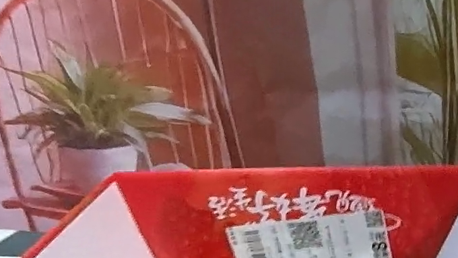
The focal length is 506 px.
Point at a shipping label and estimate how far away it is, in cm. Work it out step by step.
Position in the image: (306, 245)
Edge pixels: (231, 246), (388, 244)
Size in pixels = sqrt((388 - 231)^2 + (246 - 244)^2) = 157 px
True size ≈ 13.2 cm
Depth = focal length * true size / size in pixels = 506 * 13.2 / 157 = 42.5 cm
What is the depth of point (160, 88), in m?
0.635
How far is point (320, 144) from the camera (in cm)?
60.7
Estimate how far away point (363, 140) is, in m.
0.587
